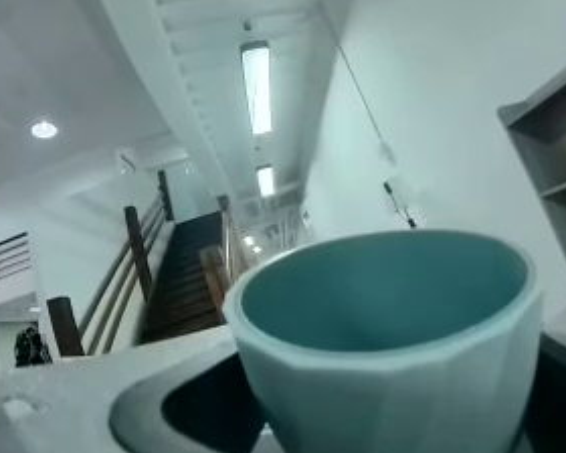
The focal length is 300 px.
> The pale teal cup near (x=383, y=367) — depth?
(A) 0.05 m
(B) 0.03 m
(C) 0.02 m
A
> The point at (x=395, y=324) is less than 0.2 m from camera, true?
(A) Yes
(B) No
A
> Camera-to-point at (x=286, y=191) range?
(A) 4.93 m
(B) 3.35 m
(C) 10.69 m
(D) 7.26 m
A
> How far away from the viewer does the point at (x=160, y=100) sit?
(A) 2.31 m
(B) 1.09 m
A
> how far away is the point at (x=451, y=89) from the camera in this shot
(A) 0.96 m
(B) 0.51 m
A
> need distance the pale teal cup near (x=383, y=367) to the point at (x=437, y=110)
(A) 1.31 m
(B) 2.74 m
A
